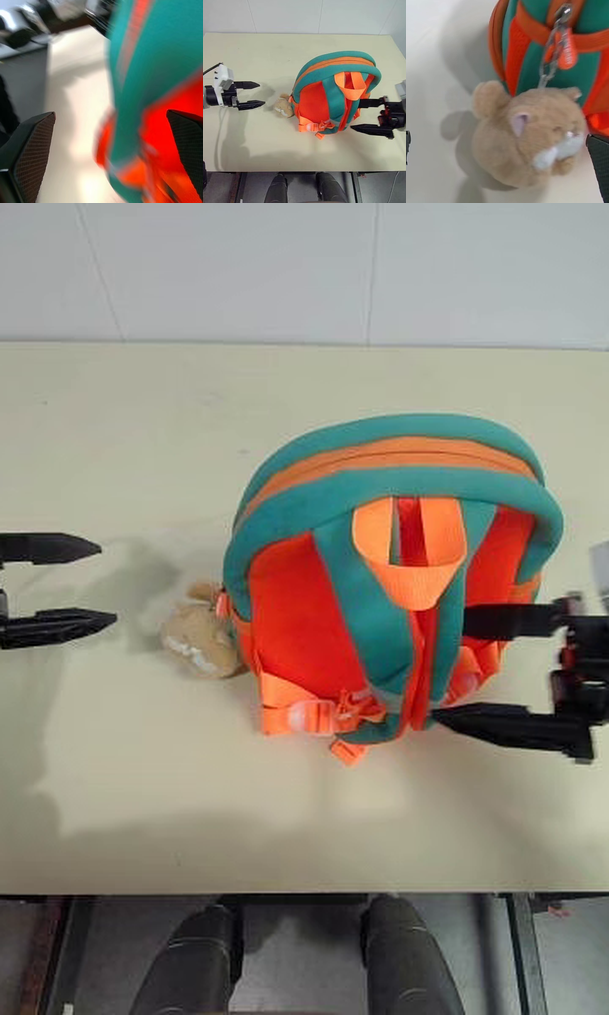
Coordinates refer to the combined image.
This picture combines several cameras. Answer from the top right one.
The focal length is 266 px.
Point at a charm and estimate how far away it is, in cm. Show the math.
Position in the image: (524, 137)
Edge pixels: (527, 186), (530, 89)
Span in the image = sqrt((530 - 527)^2 + (186 - 89)^2) = 97 px
True span: about 5.6 cm
Distance = focal length * true span / span in the image = 266 * 5.6 / 97 = 15.4 cm
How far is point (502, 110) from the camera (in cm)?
16.4
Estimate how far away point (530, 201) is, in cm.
17.0
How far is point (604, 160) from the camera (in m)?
0.094
